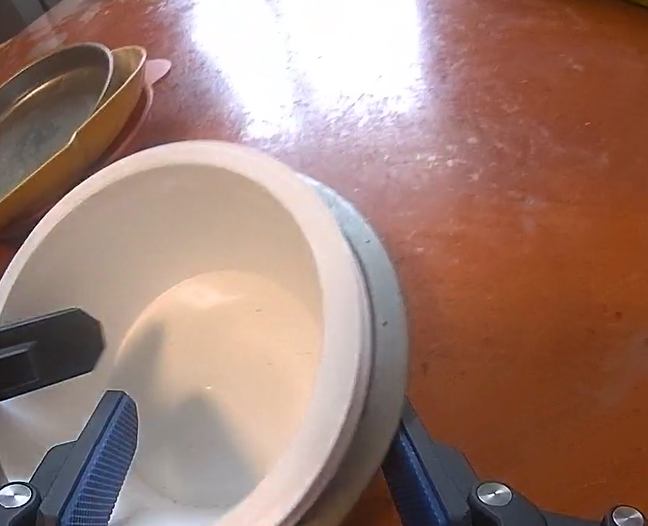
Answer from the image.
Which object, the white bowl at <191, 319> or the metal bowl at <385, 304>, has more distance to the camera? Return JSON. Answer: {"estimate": "white bowl"}
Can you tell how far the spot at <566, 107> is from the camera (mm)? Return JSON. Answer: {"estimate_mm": 215}
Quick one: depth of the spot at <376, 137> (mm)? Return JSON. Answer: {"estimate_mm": 224}
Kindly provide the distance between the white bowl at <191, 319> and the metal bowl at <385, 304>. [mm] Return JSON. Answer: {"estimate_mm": 66}
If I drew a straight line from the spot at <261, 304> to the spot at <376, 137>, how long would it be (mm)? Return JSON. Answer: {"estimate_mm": 120}
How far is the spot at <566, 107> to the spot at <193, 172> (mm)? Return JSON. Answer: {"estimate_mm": 194}
